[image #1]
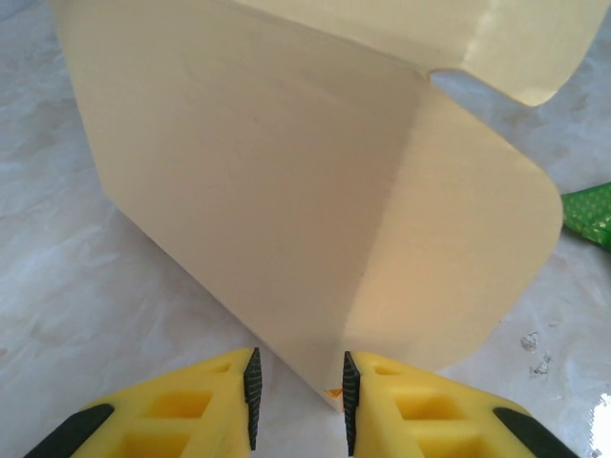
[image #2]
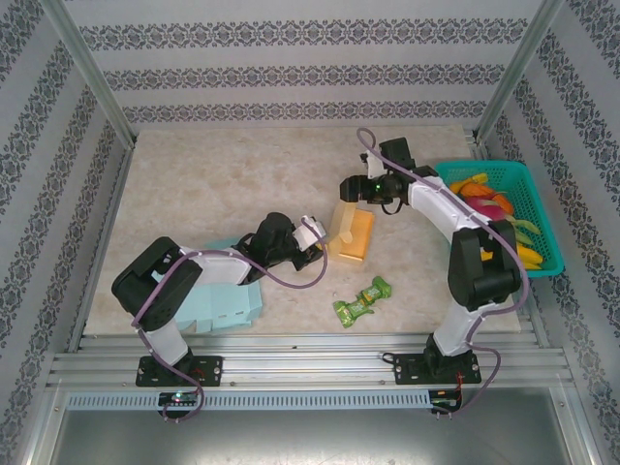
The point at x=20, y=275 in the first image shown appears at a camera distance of 213 mm.
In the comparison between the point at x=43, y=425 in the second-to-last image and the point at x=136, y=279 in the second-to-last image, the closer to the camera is the point at x=43, y=425 in the second-to-last image.
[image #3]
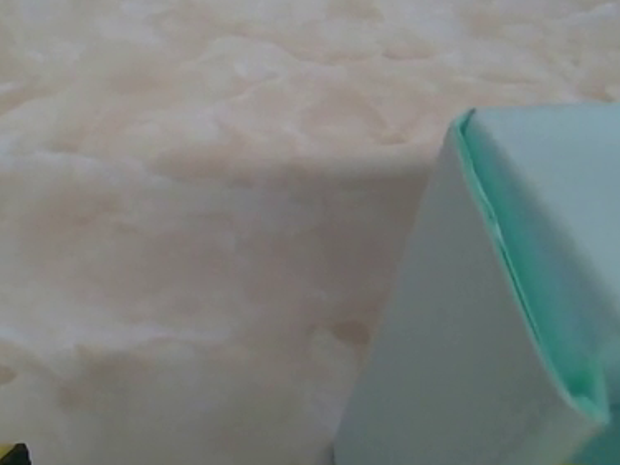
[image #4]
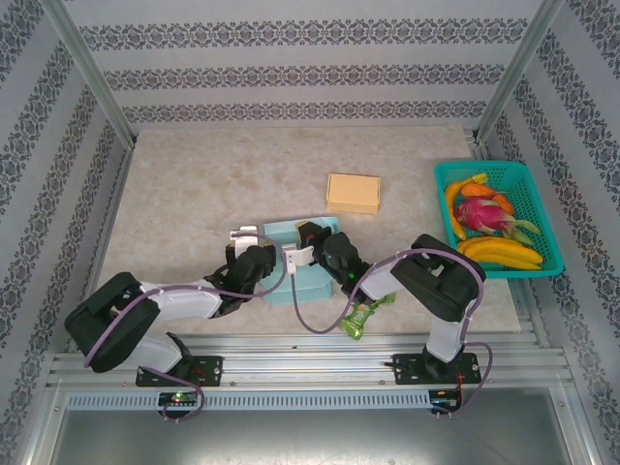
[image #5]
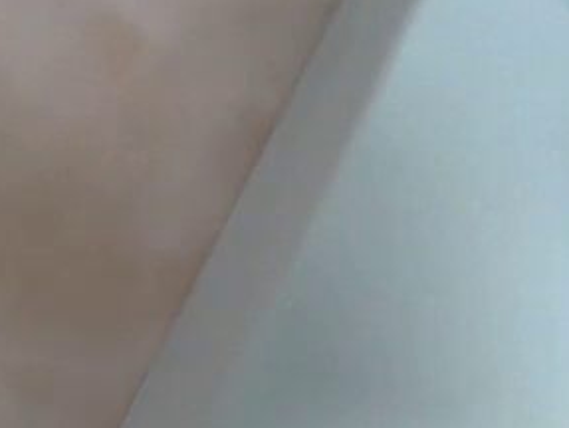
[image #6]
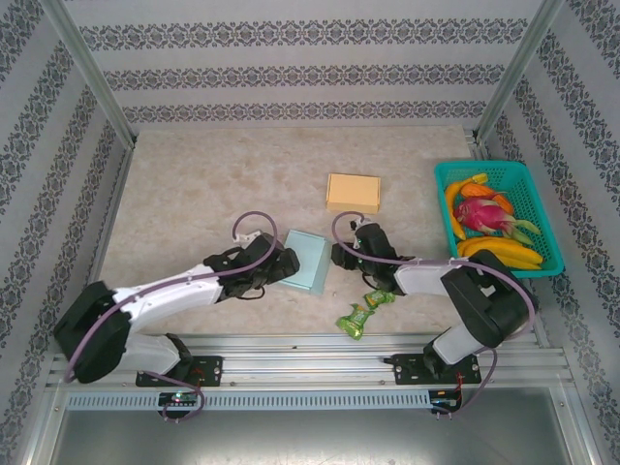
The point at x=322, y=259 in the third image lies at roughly 195 mm from the camera.
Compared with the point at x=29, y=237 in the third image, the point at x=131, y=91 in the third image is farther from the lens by 39 mm.
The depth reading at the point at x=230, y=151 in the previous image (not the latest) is 169 mm.
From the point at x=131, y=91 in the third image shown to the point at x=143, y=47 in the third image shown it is 24 mm.
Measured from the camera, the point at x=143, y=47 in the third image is 239 mm away.
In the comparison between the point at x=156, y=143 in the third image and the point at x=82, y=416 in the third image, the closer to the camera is the point at x=82, y=416 in the third image.
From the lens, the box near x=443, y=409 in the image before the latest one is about 136 mm away.
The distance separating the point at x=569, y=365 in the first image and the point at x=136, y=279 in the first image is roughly 210 mm.
